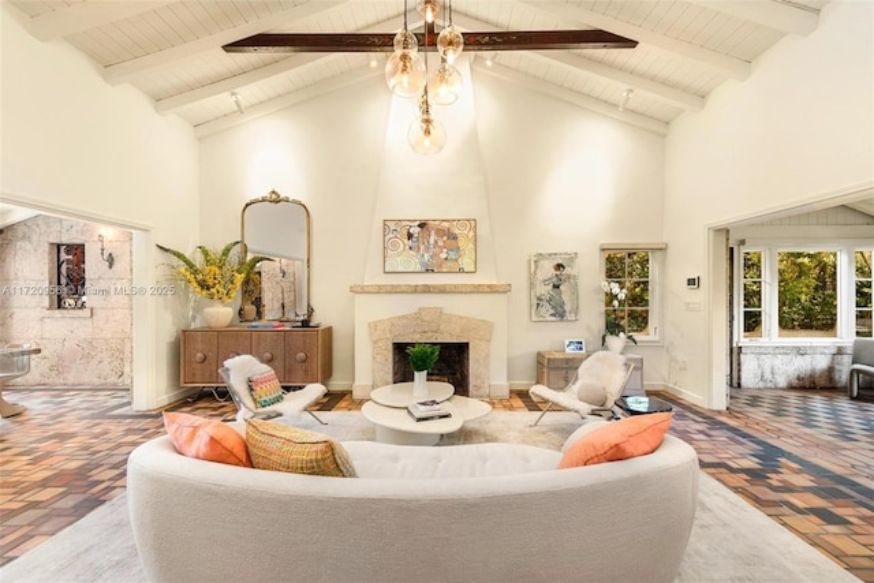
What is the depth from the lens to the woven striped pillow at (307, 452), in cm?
134.0
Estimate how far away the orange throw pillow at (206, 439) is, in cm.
140.9
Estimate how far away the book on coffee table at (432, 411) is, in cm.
290.8
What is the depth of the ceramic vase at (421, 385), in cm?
339.1
